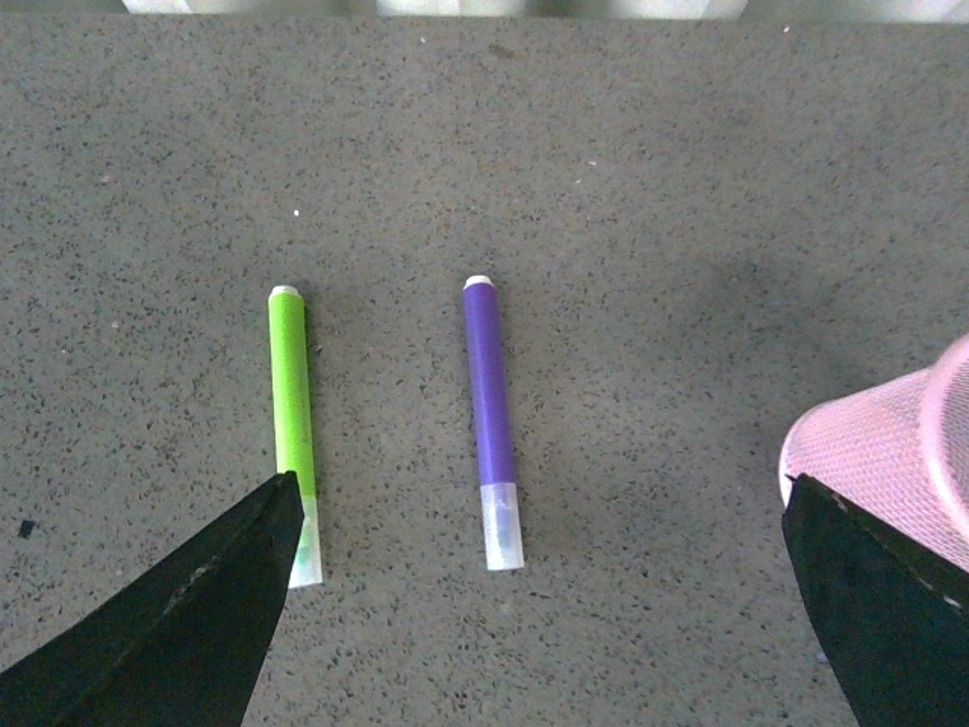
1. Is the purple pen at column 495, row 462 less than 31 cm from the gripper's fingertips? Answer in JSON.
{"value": true}
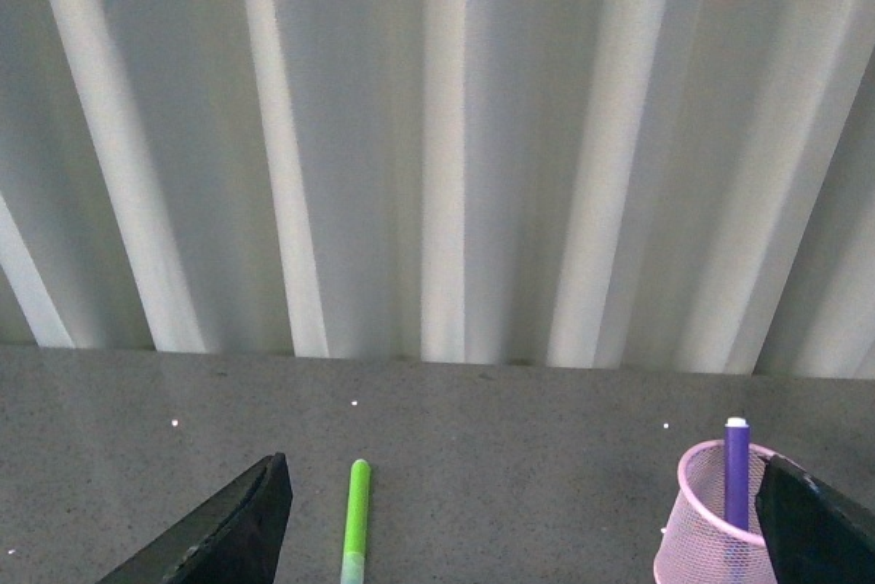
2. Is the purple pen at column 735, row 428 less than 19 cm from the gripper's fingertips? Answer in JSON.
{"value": false}
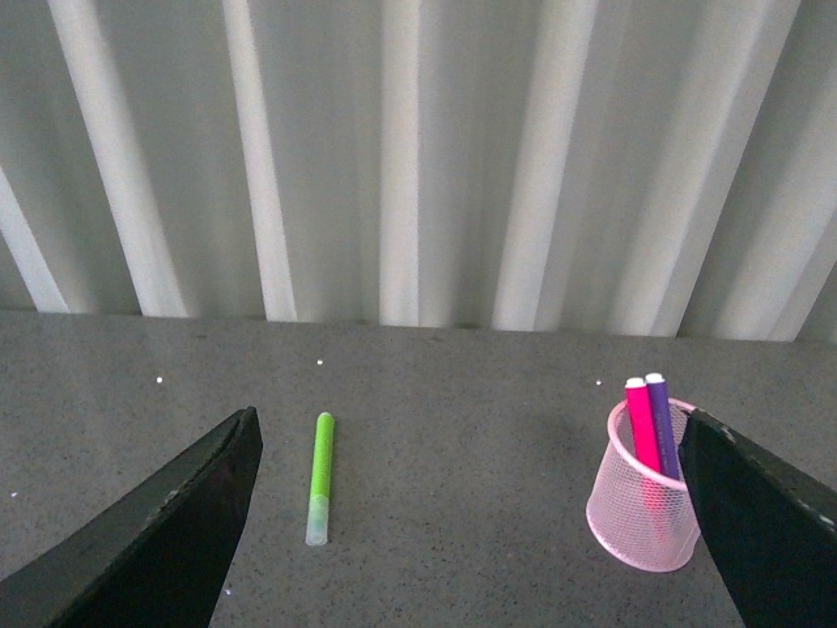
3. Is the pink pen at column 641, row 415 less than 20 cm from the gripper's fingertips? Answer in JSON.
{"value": false}
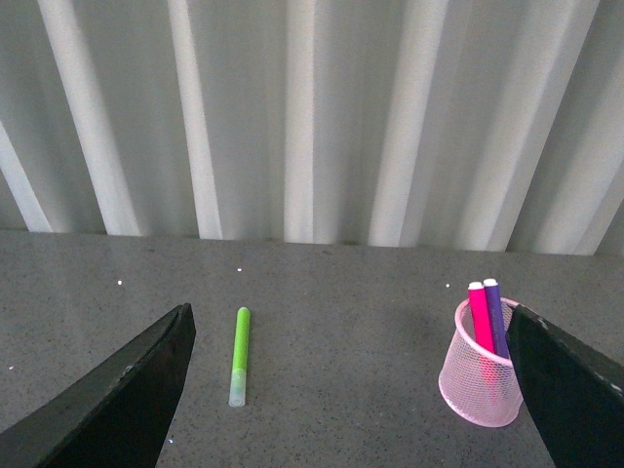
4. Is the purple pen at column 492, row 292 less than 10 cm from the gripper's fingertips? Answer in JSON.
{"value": false}
